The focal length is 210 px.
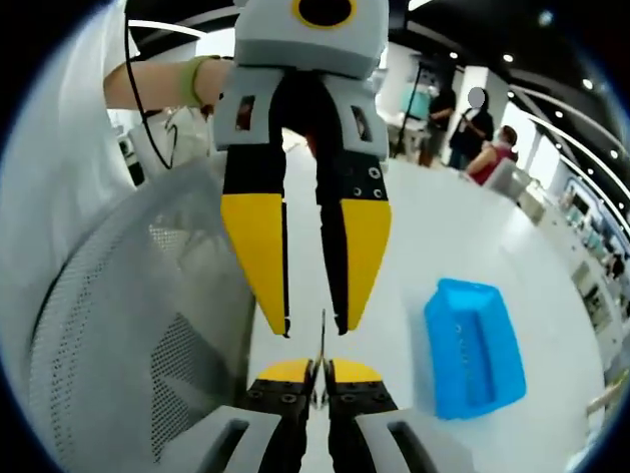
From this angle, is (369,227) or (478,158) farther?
(478,158)

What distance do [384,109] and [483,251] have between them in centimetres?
414.1

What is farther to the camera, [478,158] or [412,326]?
[478,158]

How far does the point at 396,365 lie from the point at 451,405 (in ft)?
0.27

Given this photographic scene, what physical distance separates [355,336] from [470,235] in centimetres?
39.4

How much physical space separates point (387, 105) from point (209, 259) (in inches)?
172.16

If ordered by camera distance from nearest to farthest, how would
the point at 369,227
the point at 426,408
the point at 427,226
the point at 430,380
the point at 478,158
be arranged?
the point at 369,227 → the point at 426,408 → the point at 430,380 → the point at 427,226 → the point at 478,158

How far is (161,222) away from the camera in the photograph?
16.5 centimetres

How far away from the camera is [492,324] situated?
0.643 ft

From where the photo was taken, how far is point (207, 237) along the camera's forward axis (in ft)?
0.71

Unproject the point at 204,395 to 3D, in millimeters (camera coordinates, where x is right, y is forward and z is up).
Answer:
(-113, 146, -156)

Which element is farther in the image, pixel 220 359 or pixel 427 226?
pixel 427 226

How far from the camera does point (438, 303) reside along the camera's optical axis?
0.21m

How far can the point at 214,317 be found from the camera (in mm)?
203

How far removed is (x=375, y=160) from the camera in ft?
0.28

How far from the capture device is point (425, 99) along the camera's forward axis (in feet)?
4.56

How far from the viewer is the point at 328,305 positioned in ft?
0.79

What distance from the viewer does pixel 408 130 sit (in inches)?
72.15

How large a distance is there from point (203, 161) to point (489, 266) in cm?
52.6

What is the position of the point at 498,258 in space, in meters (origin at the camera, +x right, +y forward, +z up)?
(0.432, 0.361, -0.040)

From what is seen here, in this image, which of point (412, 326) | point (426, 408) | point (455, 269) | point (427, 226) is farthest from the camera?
point (427, 226)

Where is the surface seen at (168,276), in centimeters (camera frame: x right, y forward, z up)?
(-14.5, 17.1, -3.6)

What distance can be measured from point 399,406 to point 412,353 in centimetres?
6.6
